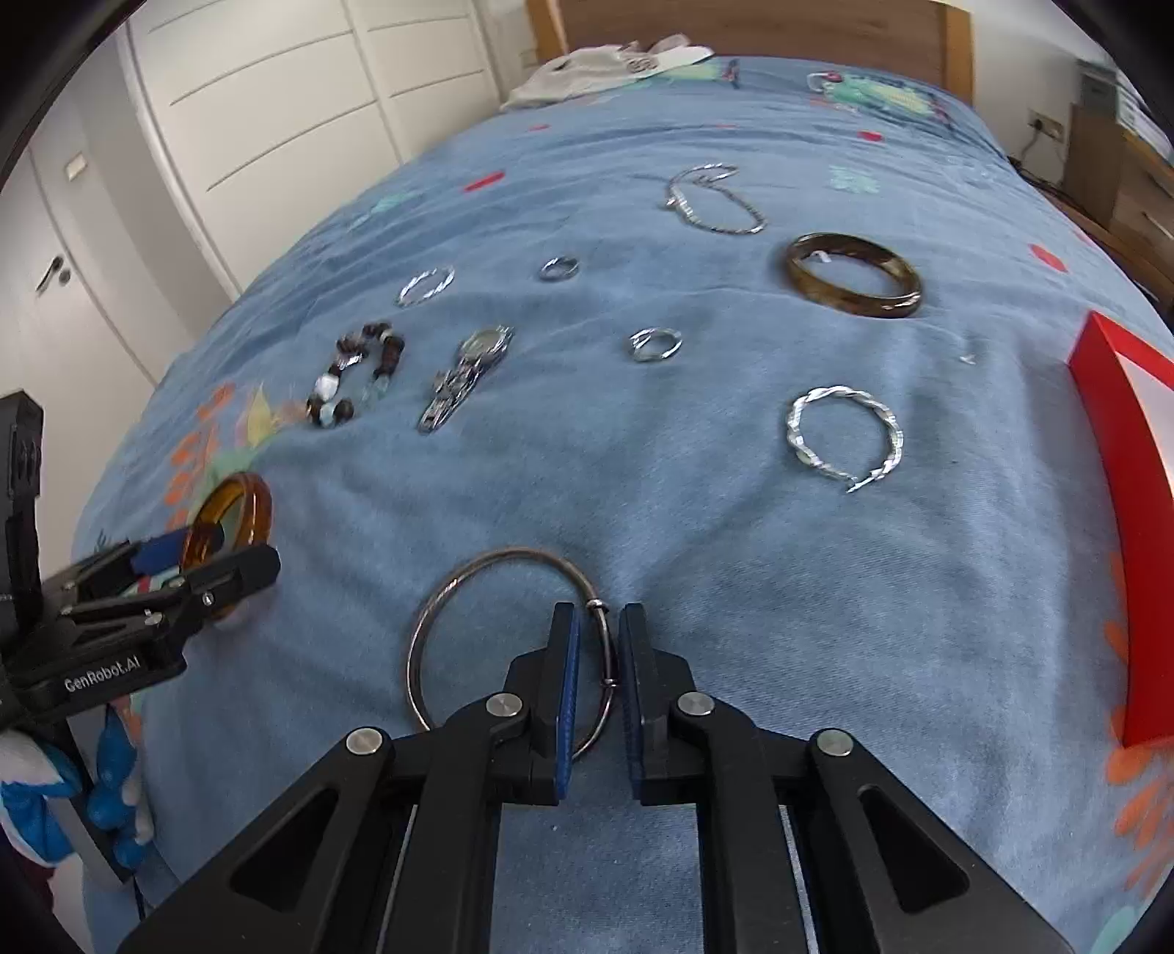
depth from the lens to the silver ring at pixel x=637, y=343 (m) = 0.176
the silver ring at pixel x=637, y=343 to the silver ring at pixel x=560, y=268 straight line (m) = 0.084
